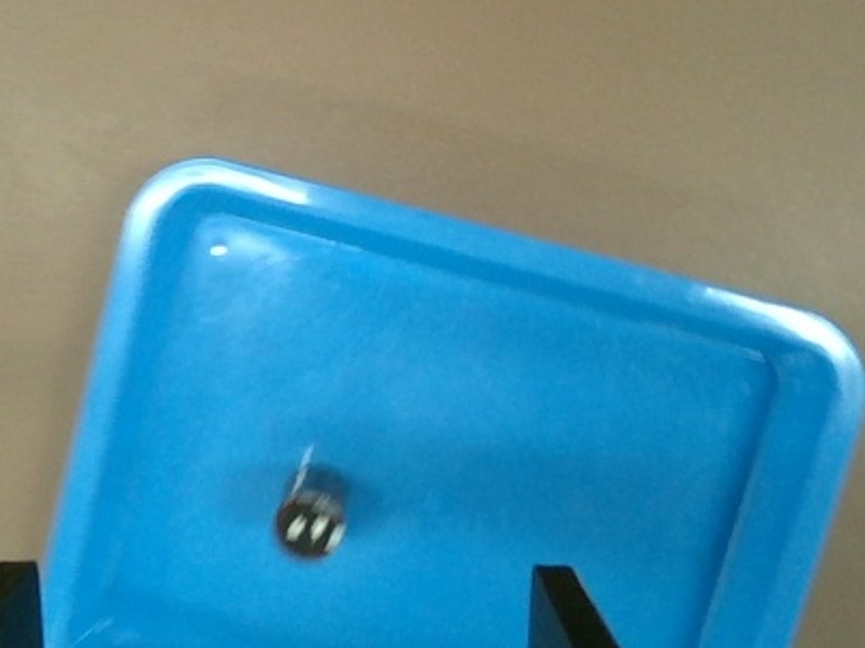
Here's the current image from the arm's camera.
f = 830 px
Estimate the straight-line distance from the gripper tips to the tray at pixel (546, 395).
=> roughly 25.2 centimetres
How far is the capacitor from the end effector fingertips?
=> roughly 19.0 centimetres
